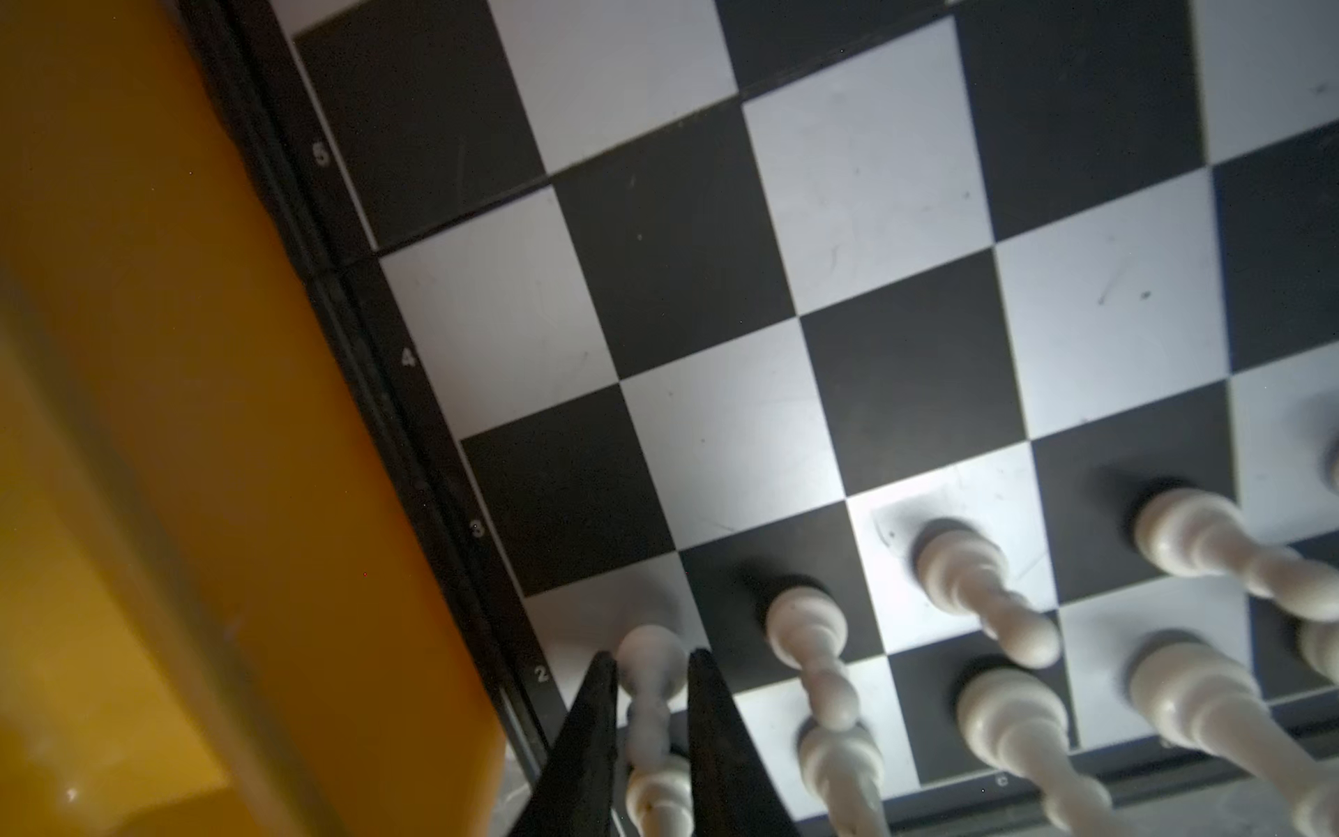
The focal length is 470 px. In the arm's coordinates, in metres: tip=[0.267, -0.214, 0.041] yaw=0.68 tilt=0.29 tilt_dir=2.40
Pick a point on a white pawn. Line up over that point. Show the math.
White pawn: at (653, 653)
Spot straight below the gripper: (650, 682)
Error right in the picture ≈ 0.000 m
Error up in the picture ≈ 0.004 m
Picture right, in the arm's axes = (cos(yaw), sin(yaw)) = (cos(0.68), sin(0.68)) = (0.778, 0.629)
Picture up, in the arm's axes = (-sin(yaw), cos(yaw)) = (-0.629, 0.778)
Move = error right × picture right + error up × picture up = 0.000 × (0.778, 0.629) + 0.004 × (-0.629, 0.778) = (-0.003, 0.003) m
New position = tip + move = (0.267, -0.214) + (-0.003, 0.003) = (0.264, -0.211) m
Length of the move = √((-0.003)² + 0.003²) = 0.004 m
Lined up to begin with (within 0.02 m)? 0.004 < 0.02, so yes
